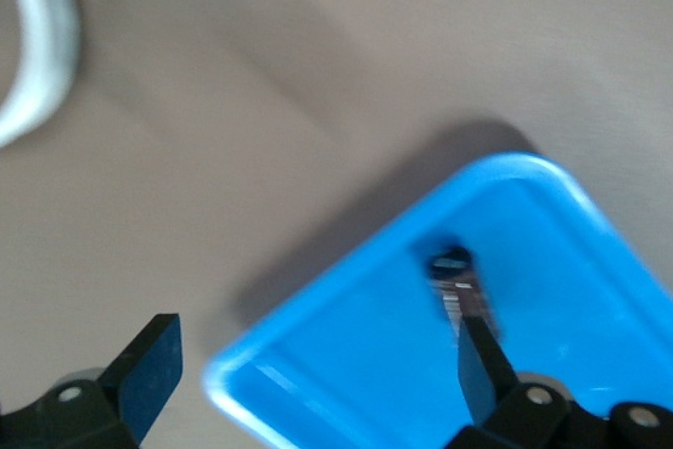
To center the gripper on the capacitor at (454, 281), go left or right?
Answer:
right
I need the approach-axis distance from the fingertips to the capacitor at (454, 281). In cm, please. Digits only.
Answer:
9.7
